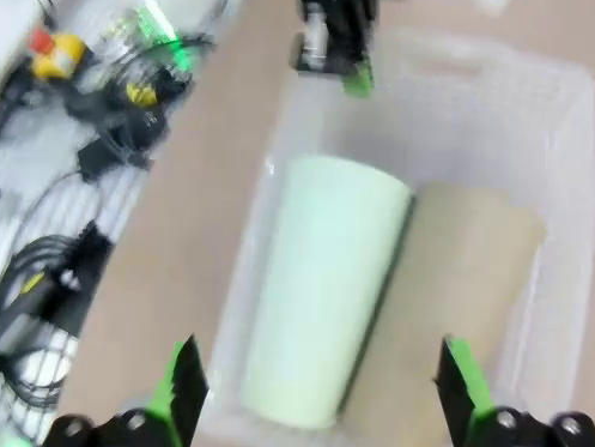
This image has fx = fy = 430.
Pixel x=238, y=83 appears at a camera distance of 411 mm.
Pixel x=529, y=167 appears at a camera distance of 332 mm.
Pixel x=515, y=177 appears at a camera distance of 331 mm.
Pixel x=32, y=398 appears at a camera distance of 472 mm.
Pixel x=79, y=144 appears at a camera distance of 608 mm.
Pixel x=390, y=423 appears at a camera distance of 224 mm.
